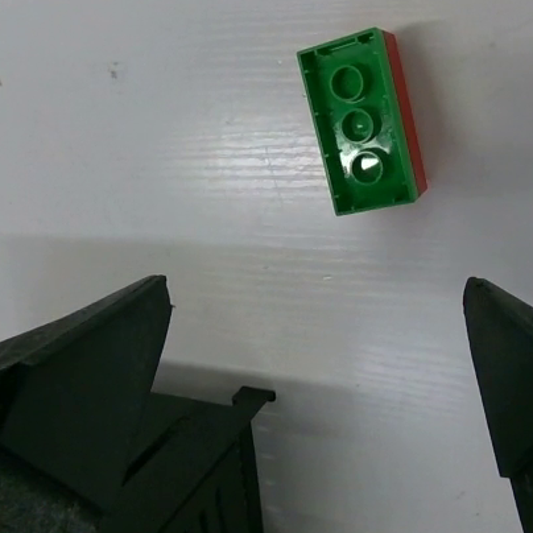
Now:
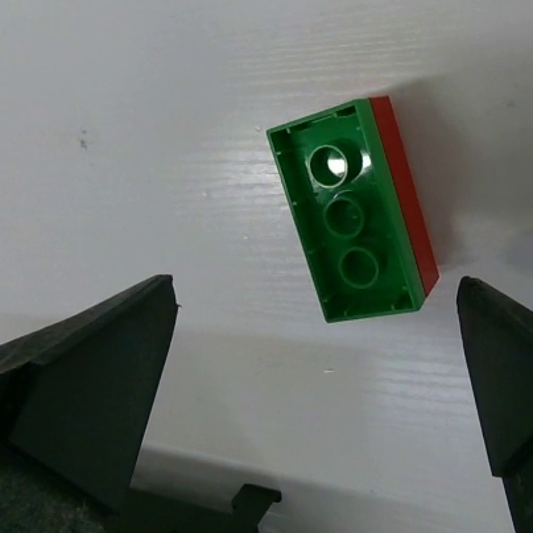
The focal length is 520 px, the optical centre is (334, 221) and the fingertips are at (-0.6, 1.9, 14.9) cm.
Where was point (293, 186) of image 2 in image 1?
[316, 100]
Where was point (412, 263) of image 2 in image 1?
[410, 166]
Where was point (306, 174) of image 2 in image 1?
[328, 90]
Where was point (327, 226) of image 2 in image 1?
[343, 133]
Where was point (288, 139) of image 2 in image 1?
[314, 60]
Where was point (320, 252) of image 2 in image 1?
[334, 155]
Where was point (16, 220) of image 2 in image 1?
[40, 146]
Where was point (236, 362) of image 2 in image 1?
[244, 272]
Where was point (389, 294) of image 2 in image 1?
[391, 190]
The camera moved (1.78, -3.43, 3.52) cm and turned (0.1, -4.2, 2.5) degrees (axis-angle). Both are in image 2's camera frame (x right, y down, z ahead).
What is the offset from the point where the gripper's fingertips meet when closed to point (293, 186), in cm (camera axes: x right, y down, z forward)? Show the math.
Same point in image 1: (316, 100)
Lens distortion: small
With the camera's turn undone = (316, 100) rotated by (-0.1, 4.2, -2.5) degrees = (349, 101)
Parallax in y = 101 - 186 = -85 px
Pixels from centre = 101 - 221 = -120 px
Depth = (focal length × move down - pixels from centre × move ahead) / parallax = (520 × (-3.43) - (-120) × 3.52) / (-85) = (-1783.6 - (-422.4)) / (-85) = -1361.2 / (-85) = 16.0 cm
Right of the camera = (x - centre x) × depth / focal length = (293 - 334) × 16.0 / 520 = -1.3 cm
Down from the camera = (y - centre y) × depth / focal length = (186 - 221) × 16.0 / 520 = -1.1 cm
Offset = (right, down, depth) - fingertips = (-1.3, -1.1, 16.0) - (-0.6, 1.9, 14.9) = (-0.7, -3.0, 1.1) cm
Between the fingers? no
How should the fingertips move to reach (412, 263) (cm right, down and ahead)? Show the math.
Same point in image 1: (410, 166)
Lens distortion: small
With the camera's turn undone = (410, 166) rotated by (-0.1, 4.2, -2.5) degrees = (447, 162)
Parallax in y = 162 - 263 = -101 px
Pixels from centre = 162 - 221 = -59 px
Depth = (focal length × move down - pixels from centre × move ahead) / parallax = (520 × (-3.43) - (-59) × 3.52) / (-101) = (-1783.6 - (-207.68)) / (-101) = -1575.92 / (-101) = 15.6 cm
Right of the camera = (x - centre x) × depth / focal length = (412 - 334) × 15.6 / 520 = 2.3 cm
Down from the camera = (y - centre y) × depth / focal length = (263 - 221) × 15.6 / 520 = 1.3 cm
Offset = (right, down, depth) - fingertips = (2.3, 1.3, 15.6) - (-0.6, 1.9, 14.9) = (2.9, -0.6, 0.7) cm
Between the fingers? maybe
